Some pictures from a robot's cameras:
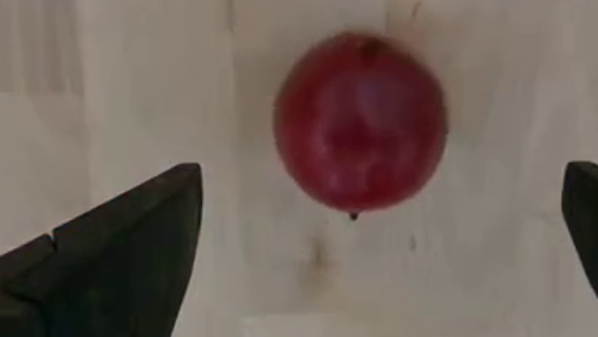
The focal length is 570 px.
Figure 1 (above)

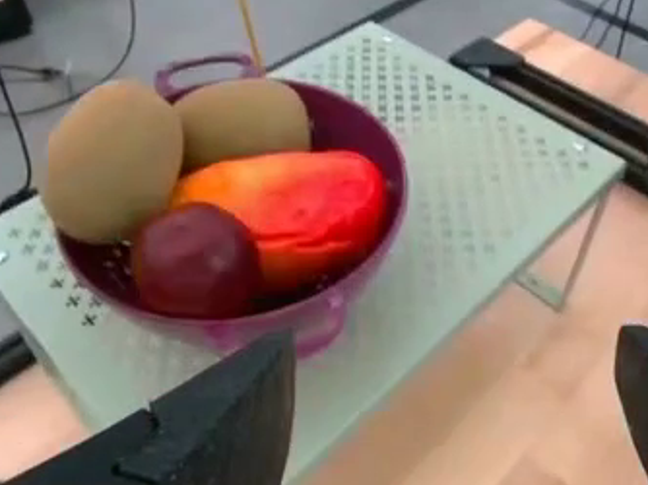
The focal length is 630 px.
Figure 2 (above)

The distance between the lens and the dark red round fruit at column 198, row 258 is 8.9 in.
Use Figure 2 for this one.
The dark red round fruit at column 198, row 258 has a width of 1.8 in.
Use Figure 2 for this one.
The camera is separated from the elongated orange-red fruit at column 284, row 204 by 10.5 in.
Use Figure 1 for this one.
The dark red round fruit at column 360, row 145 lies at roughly 5.7 in from the camera.
